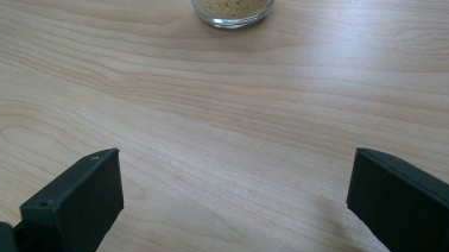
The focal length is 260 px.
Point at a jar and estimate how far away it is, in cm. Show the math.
Pixel: (229, 14)
Endpoints: (198, 14), (265, 14)
Size in the image = 265 - 198 = 67 px
Actual size ≈ 4.5 cm
Distance from the camera = focal length · actual size / size in the image = 260 · 4.5 / 67 = 17.5 cm
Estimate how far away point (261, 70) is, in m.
0.16
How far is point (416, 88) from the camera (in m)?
0.14
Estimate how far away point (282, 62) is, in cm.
15.9
